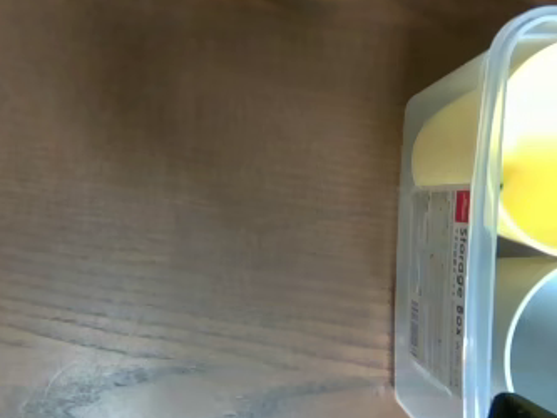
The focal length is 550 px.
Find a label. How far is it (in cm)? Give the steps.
Position in the image: (437, 239)
Edges: (433, 379), (440, 190)
Apparent size = √((440 - 433)² + (379 - 190)²) = 189 px
Actual size ≈ 8.0 cm
Distance = focal length · actual size / apparent size = 550 · 8.0 / 189 = 23.3 cm
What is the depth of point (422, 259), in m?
0.246
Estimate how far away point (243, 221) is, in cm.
27.3
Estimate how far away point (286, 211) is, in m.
0.274
